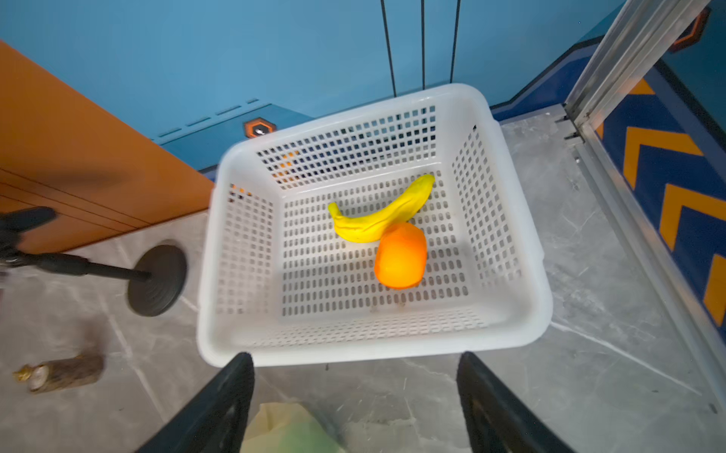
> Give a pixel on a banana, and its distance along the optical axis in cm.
(x=384, y=216), 33.5cm
